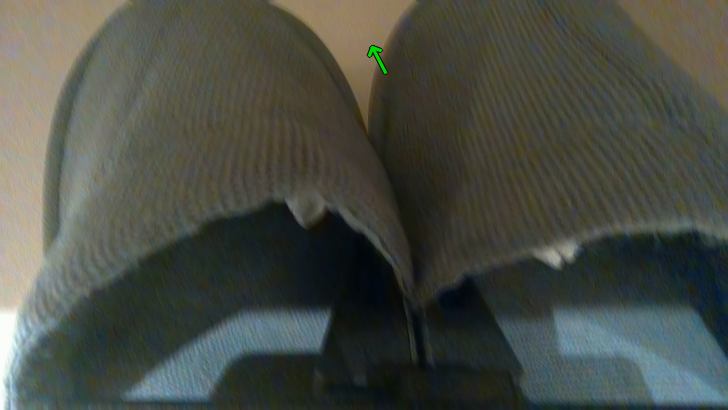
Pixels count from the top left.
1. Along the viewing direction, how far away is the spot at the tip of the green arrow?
19.5 centimetres
